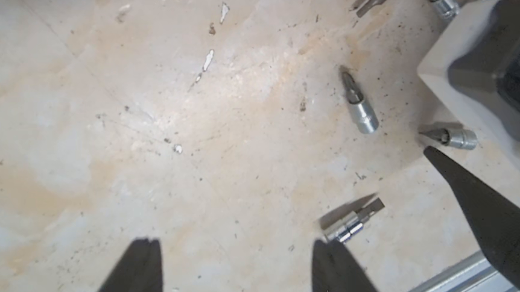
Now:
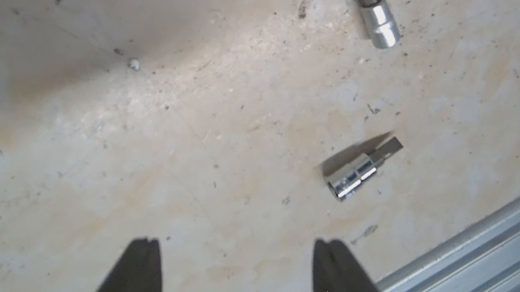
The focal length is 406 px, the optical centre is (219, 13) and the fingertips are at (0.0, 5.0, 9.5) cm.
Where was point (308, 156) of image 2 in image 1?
[309, 213]
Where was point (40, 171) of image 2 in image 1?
[108, 227]
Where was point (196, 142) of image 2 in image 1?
[222, 204]
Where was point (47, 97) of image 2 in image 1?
[116, 174]
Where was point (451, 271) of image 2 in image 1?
out of view
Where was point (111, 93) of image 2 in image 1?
[161, 170]
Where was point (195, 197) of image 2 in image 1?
[220, 245]
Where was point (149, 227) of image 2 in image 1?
[185, 269]
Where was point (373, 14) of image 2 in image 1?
[357, 108]
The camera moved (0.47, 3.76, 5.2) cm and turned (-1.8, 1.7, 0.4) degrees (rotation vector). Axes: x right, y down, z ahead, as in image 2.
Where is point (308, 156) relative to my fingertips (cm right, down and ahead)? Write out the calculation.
Same point in image 1: (309, 213)
Lens distortion: small, but non-square pixels can throw off triangulation
Depth by eye ~ 17.2 cm
Right of the camera ~ 3.8 cm
Down from the camera ~ 5.7 cm
Offset = (right, down, depth) - fingertips = (3.8, 5.7, 17.2) - (0.0, 5.0, 9.5) = (3.8, 0.7, 7.7) cm
Between the fingers? no
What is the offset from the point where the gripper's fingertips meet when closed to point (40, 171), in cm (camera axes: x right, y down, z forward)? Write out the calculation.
Same point in image 1: (108, 227)
Lens distortion: small
With the camera's turn undone = (108, 227) rotated by (1.8, -1.7, -0.4) degrees = (98, 213)
Disparity in x = 98 - 40 = 58 px
Pixels from centre = 98 - 219 = -121 px
Depth = (focal length * move right - pixels from centre * move ahead) / disparity = (406 * 0.47 - (-121) * 5.2) / 58 = (190.82 - (-629.2)) / 58 = 820.02 / 58 = 14.1 cm
Right of the camera ~ -6.2 cm
Down from the camera ~ 5.2 cm
Offset = (right, down, depth) - fingertips = (-6.2, 5.2, 14.1) - (0.0, 5.0, 9.5) = (-6.2, 0.2, 4.6) cm
Between the fingers? no
